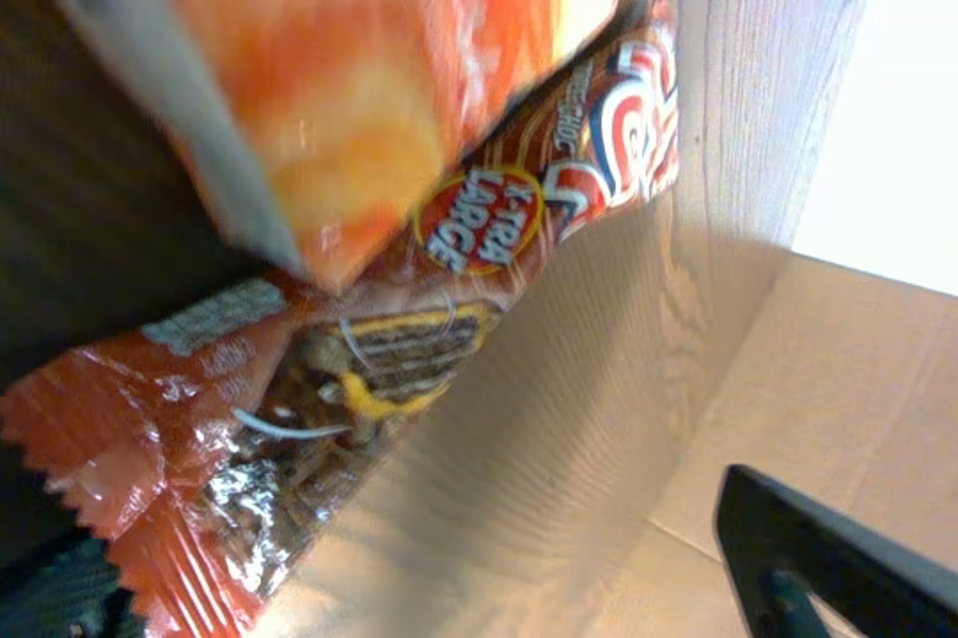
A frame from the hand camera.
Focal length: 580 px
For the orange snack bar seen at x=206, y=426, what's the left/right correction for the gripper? Roughly 3.0 centimeters to the left for the orange snack bar seen at x=206, y=426.
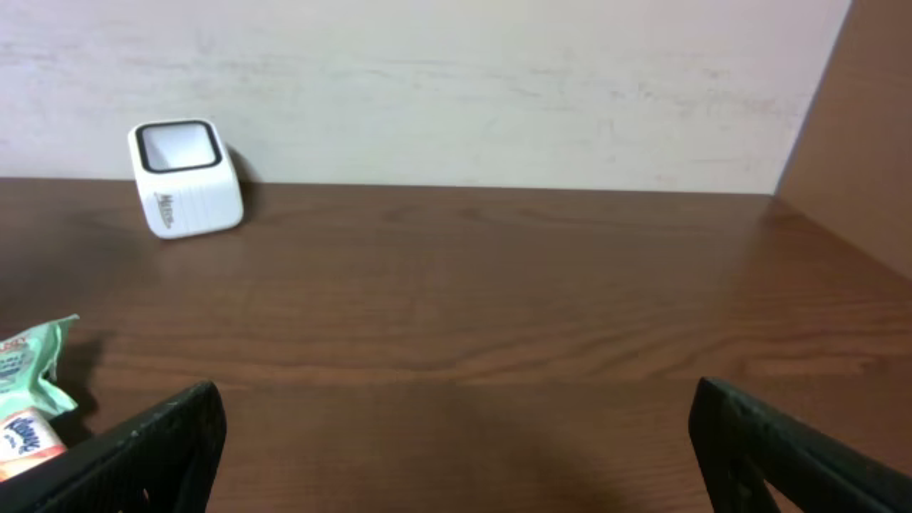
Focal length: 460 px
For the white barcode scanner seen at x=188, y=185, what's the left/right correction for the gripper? Roughly 25.3 centimeters to the left for the white barcode scanner seen at x=188, y=185.
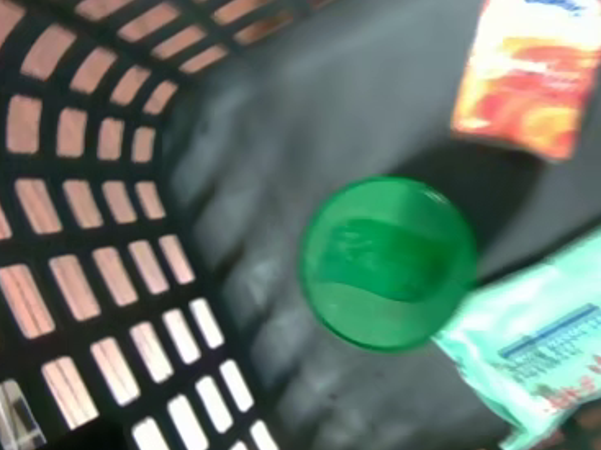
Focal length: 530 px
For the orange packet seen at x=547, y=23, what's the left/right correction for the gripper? Roughly 7.4 centimeters to the right for the orange packet seen at x=547, y=23.
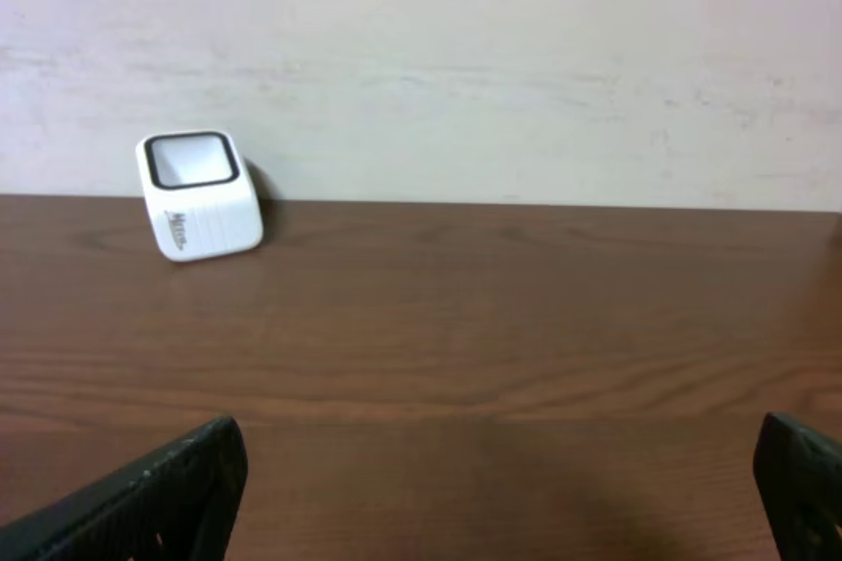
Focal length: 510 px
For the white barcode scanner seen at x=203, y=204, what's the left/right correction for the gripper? Roughly 25.8 centimeters to the left for the white barcode scanner seen at x=203, y=204.
